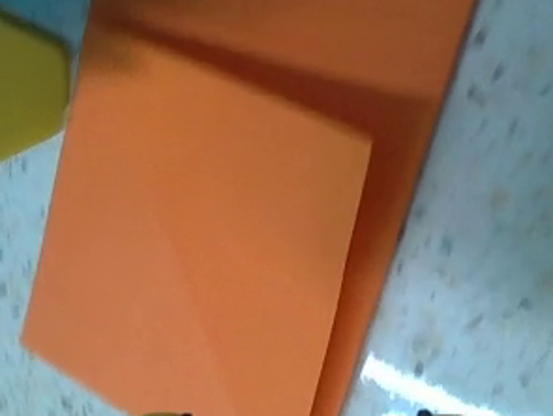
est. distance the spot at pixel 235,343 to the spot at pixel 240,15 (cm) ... 7.3
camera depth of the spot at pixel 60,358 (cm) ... 20.2
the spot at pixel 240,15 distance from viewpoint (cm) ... 15.8
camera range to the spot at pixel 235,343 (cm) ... 16.9
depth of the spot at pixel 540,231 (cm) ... 12.9
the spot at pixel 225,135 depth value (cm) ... 16.4
